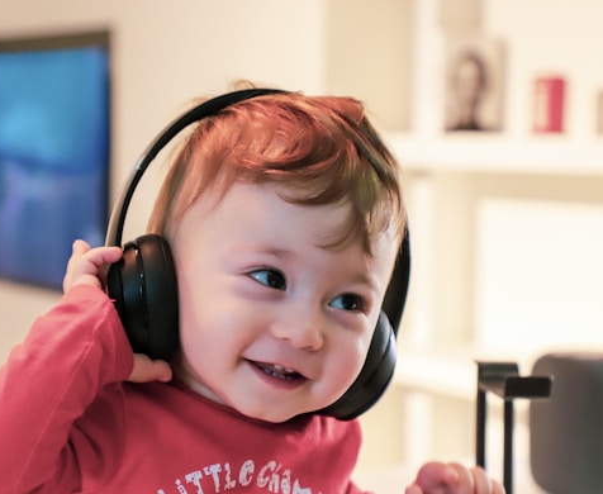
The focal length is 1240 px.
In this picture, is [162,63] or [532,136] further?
[162,63]

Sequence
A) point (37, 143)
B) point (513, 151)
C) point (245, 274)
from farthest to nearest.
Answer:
point (37, 143) > point (513, 151) > point (245, 274)

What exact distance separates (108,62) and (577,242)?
5.17 ft

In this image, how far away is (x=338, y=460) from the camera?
984mm

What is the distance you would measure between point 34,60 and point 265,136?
124 inches

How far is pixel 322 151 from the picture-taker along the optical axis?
860 millimetres

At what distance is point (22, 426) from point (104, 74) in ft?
9.27

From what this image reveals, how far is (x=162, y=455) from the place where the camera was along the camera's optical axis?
2.89 ft

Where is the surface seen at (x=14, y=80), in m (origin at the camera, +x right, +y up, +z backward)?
(-0.93, 0.54, -4.00)

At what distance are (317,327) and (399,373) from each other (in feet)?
5.84

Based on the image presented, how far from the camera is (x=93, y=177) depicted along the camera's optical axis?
3675 millimetres

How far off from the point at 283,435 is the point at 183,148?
228 millimetres

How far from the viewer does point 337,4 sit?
2676mm

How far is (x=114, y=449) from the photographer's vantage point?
0.87m

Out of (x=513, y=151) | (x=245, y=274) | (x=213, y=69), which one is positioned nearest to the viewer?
(x=245, y=274)

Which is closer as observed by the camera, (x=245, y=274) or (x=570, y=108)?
(x=245, y=274)

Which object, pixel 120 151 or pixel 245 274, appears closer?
pixel 245 274

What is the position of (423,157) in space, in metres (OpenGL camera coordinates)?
(0.25, 0.18, -2.56)

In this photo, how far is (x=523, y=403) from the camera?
93.1 inches

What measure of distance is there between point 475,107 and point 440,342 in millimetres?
519

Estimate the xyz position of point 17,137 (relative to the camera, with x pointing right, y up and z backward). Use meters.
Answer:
(-0.94, 0.36, -4.06)

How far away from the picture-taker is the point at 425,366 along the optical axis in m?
2.52

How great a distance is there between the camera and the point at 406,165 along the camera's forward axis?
8.57 ft
